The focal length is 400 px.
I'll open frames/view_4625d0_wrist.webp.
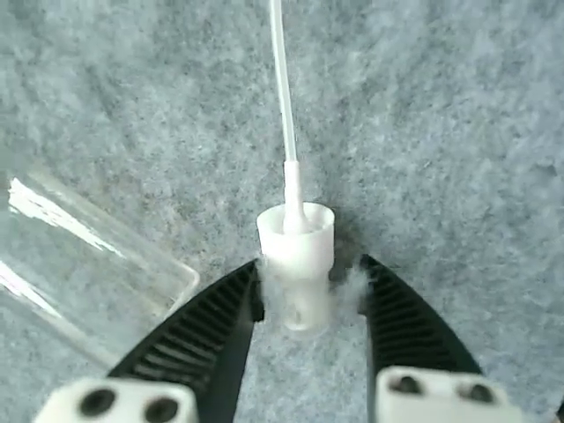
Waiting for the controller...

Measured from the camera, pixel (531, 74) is 0.103 metres away.
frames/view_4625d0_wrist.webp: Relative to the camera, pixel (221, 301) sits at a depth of 0.110 metres.
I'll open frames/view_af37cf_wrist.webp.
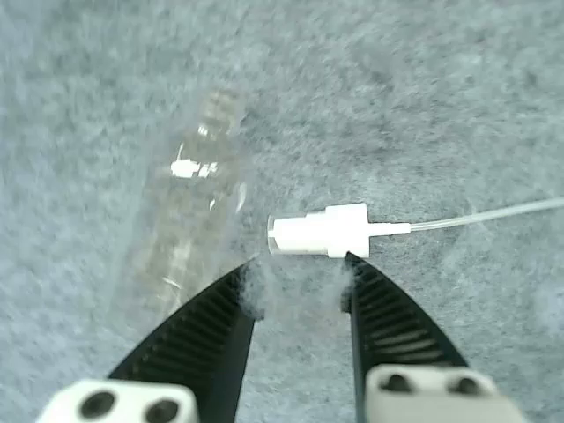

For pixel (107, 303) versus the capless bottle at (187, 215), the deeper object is pixel (107, 303).
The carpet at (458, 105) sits 0.151 metres from the camera.
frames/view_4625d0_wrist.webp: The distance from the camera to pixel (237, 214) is 0.138 metres.
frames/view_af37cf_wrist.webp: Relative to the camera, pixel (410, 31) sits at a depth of 0.140 metres.
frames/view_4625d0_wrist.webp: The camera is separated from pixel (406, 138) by 0.115 metres.
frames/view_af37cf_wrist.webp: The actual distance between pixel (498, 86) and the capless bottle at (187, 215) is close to 0.136 metres.
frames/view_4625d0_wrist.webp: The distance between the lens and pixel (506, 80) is 0.105 metres.
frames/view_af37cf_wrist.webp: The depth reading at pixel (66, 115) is 0.161 metres.
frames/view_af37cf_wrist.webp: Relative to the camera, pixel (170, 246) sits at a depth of 0.191 metres.
